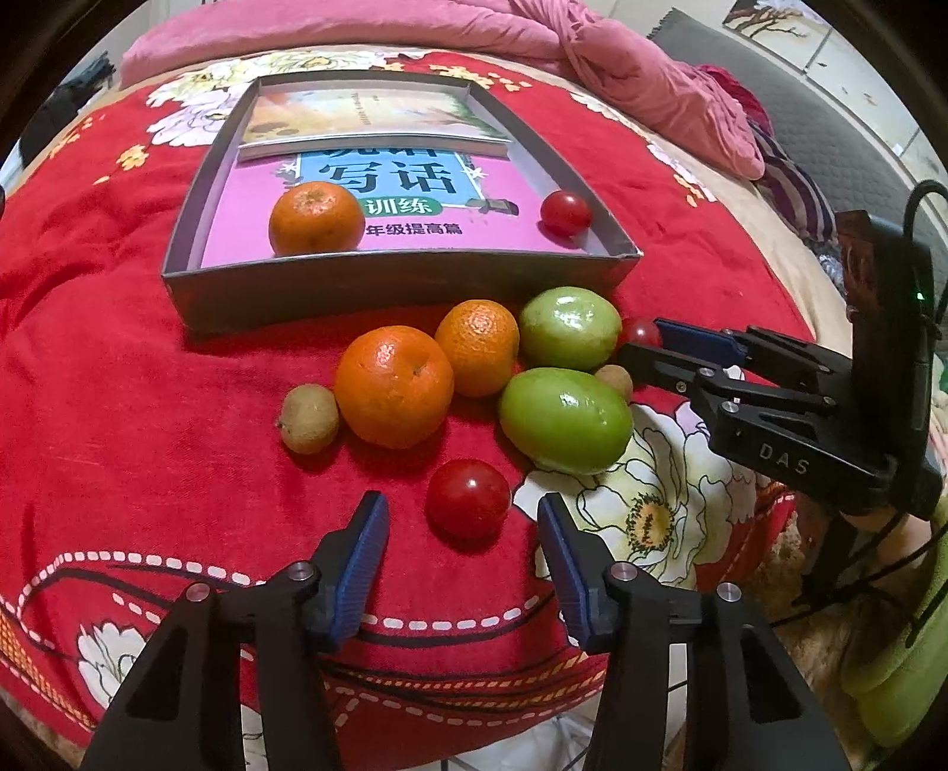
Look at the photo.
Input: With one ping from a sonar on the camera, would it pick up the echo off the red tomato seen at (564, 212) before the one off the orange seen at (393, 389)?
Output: no
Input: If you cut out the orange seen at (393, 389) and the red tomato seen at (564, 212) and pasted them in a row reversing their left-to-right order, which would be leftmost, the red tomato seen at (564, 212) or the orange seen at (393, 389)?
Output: the red tomato
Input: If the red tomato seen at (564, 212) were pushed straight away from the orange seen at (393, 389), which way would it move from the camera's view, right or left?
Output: right
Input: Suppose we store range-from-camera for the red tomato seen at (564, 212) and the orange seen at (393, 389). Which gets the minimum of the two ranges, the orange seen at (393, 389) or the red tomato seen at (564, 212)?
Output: the orange
